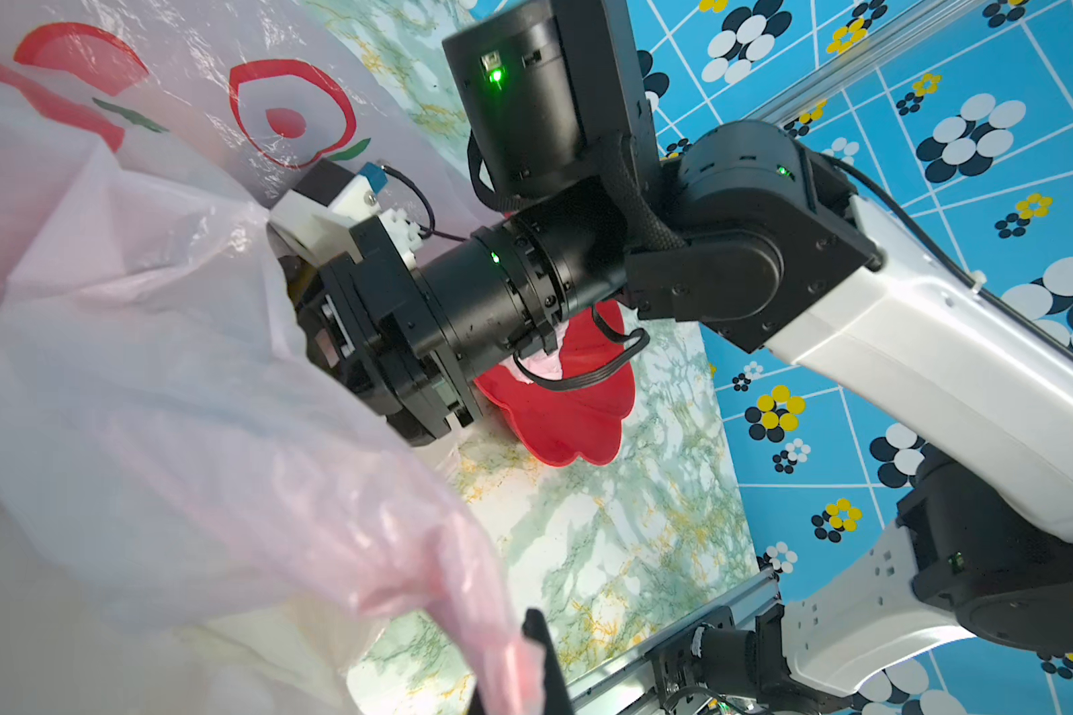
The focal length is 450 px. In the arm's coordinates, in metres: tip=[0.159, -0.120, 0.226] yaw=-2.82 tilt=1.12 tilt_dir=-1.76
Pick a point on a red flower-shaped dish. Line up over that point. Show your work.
Red flower-shaped dish: at (566, 426)
Spot straight below the gripper: (215, 617)
Gap right in the image ≈ 0.263 m
Gap up in the image ≈ 0.152 m
Image right, in the arm's axes = (cos(yaw), sin(yaw)) = (cos(-2.82), sin(-2.82)) = (-0.949, -0.316)
Image up, in the arm's axes = (-sin(yaw), cos(yaw)) = (0.316, -0.949)
Move = gap right × image right + gap up × image up = 0.263 × (-0.949, -0.316) + 0.152 × (0.316, -0.949) = (-0.202, -0.227) m
Goal = tip + move = (0.159, -0.120) + (-0.202, -0.227) = (-0.043, -0.347) m
Length of the move = √((-0.202)² + (-0.227)²) = 0.304 m
Lined up before the move (within 0.02 m)? 0.304 ≥ 0.02, so no
